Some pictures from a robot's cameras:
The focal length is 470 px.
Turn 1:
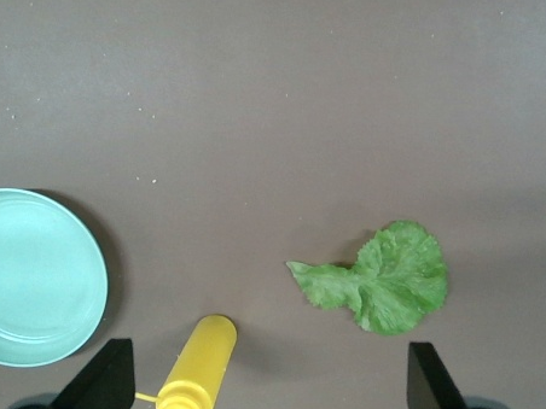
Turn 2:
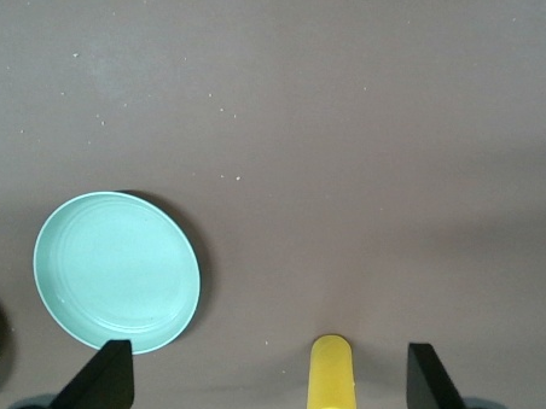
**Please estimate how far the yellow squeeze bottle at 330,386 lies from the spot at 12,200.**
roughly 0.428 meters

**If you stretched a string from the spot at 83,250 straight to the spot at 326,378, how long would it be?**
roughly 0.319 meters

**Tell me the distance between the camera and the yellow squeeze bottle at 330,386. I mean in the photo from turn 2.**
roughly 0.454 meters

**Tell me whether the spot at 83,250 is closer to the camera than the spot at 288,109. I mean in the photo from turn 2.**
no

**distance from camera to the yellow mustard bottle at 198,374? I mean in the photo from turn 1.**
roughly 0.418 meters

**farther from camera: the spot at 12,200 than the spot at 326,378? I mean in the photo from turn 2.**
yes

